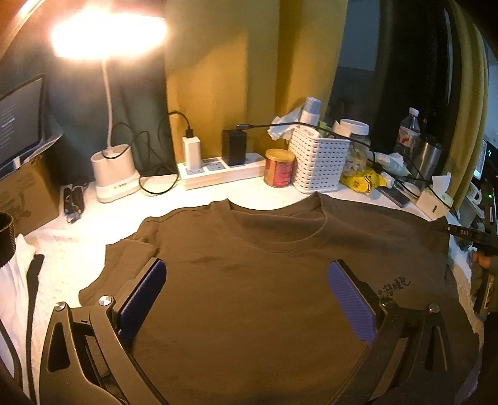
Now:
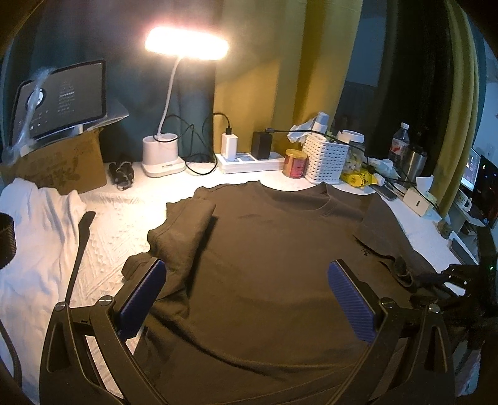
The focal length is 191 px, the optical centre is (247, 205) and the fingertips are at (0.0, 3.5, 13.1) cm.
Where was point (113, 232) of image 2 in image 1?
[56, 283]
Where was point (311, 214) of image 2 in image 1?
[298, 246]
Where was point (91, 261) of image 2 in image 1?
[40, 318]
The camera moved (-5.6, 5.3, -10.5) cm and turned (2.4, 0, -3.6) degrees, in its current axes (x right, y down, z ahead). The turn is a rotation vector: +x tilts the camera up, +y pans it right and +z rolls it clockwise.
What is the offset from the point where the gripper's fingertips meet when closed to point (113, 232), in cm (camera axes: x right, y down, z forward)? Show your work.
Same point in image 1: (56, 283)
Lens distortion: too large to triangulate
Estimated depth ≈ 24.2 cm
Right of the camera ≈ -21.0 cm
Down from the camera ≈ 4.2 cm
Offset = (right, down, depth) − fingertips = (-21.0, 4.2, 24.2) − (0.0, 3.5, 13.1) = (-21.0, 0.7, 11.1) cm
Between the fingers? no
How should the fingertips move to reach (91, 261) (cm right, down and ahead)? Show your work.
Same point in image 1: (40, 318)
Lens distortion: too large to triangulate
Estimated depth ≈ 19.0 cm
Right of the camera ≈ -21.7 cm
Down from the camera ≈ 7.7 cm
Offset = (right, down, depth) − fingertips = (-21.7, 7.7, 19.0) − (0.0, 3.5, 13.1) = (-21.7, 4.2, 5.9) cm
Between the fingers? no
